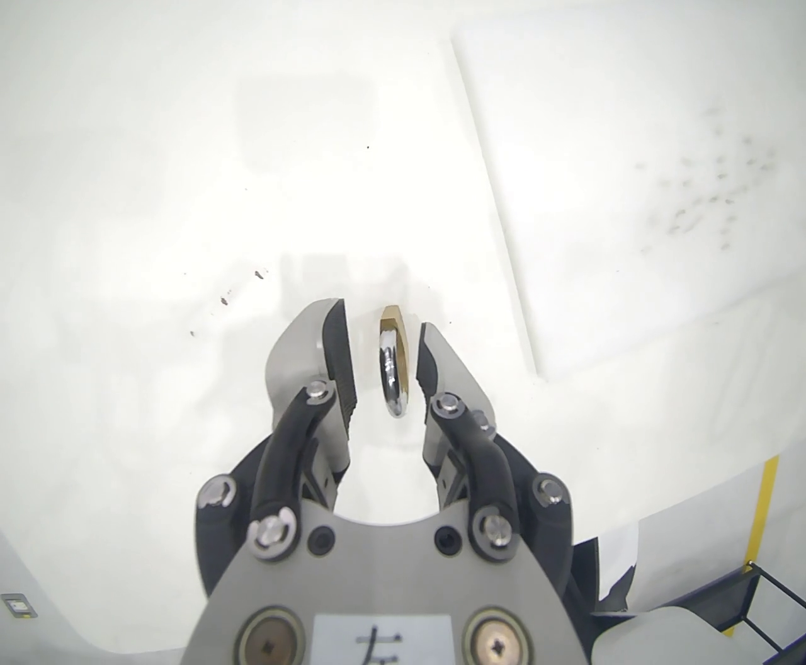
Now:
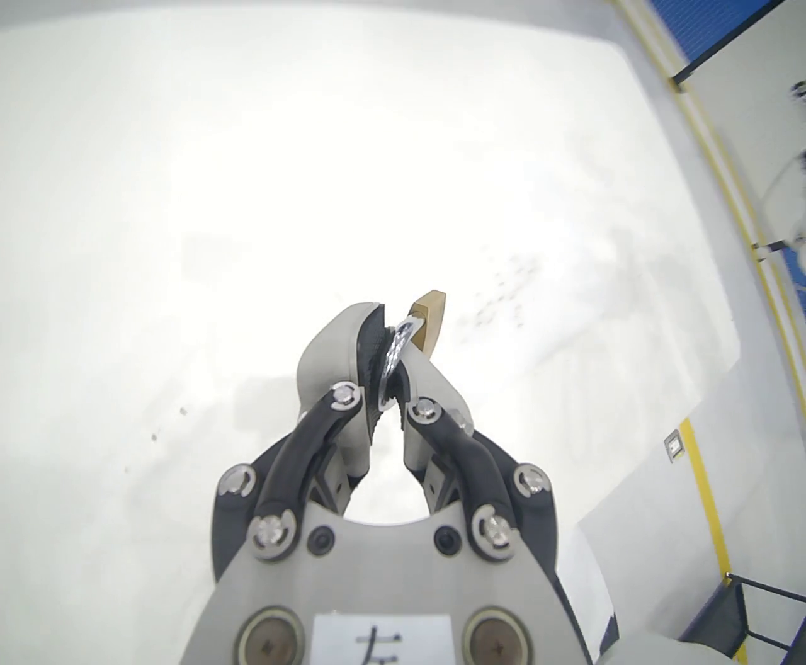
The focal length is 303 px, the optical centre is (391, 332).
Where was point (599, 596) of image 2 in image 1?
[628, 545]
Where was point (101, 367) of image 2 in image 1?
[164, 200]
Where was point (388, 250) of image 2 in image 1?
[574, 80]
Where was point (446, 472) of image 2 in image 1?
on the gripper
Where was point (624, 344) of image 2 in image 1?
out of view
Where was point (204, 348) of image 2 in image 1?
[290, 193]
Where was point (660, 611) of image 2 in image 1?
[670, 571]
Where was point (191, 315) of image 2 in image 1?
[277, 141]
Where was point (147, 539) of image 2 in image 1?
[217, 410]
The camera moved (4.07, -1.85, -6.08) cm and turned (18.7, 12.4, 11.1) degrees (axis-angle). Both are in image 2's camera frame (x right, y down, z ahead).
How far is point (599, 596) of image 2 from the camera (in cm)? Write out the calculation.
Same point in image 1: (628, 545)
Lens distortion: too large to triangulate
Depth by eye ≈ 68.9 cm
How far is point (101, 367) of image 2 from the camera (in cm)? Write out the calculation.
Same point in image 1: (164, 200)
Lens distortion: too large to triangulate
Depth by eye ≈ 18.9 cm
